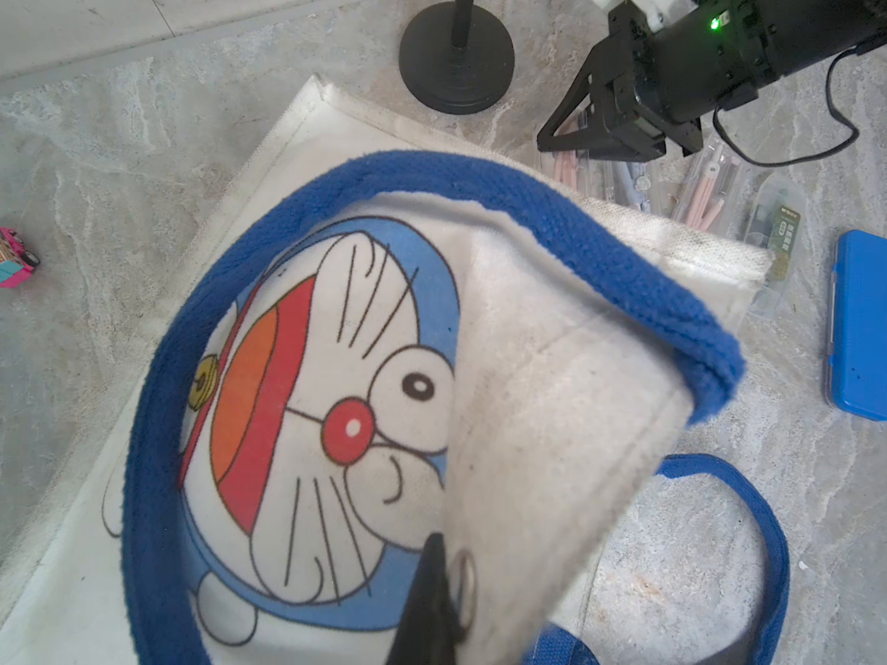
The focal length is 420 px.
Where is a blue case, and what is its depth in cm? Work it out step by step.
Position in the image: (862, 354)
Edge pixels: (861, 415), (863, 231)
Size in the image = sqrt((863 - 861)^2 + (415 - 231)^2) = 184 px
Physical size: about 15.8 cm
Depth = focal length * physical size / size in the image = 420 * 15.8 / 184 = 36.1 cm
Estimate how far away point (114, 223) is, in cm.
35.5
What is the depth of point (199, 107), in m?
0.39
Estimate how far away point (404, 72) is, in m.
0.40
